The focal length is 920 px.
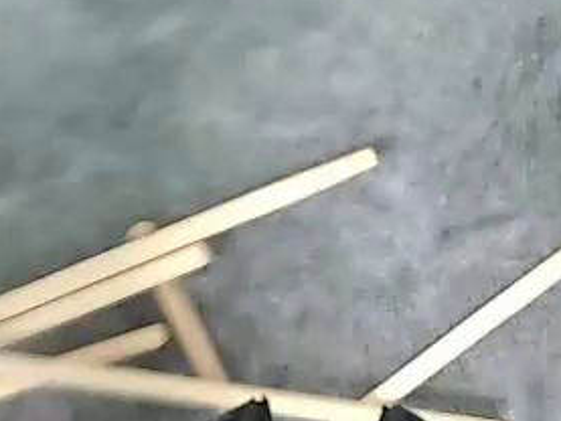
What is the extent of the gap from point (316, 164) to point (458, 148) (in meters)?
0.034

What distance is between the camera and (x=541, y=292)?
221 millimetres

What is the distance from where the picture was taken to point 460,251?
0.730ft

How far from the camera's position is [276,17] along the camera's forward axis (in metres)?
0.223

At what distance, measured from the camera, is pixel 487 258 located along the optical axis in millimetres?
222

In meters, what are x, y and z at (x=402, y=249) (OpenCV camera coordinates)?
(0.030, 0.010, 0.225)

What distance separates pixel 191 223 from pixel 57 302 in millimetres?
42

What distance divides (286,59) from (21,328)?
98 millimetres

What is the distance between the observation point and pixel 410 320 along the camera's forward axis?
22.7cm

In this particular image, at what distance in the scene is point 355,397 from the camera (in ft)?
0.760

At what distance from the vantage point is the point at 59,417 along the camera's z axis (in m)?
0.243

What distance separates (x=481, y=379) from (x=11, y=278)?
123 millimetres

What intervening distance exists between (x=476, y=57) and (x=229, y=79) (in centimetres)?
5.9

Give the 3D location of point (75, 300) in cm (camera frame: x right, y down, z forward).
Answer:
(-5.3, 2.3, 23.8)

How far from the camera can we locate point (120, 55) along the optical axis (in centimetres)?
23.0

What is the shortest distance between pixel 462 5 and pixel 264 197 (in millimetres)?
65

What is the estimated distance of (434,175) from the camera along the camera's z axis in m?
0.221

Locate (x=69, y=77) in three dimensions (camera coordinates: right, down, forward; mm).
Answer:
(-52, -33, 232)
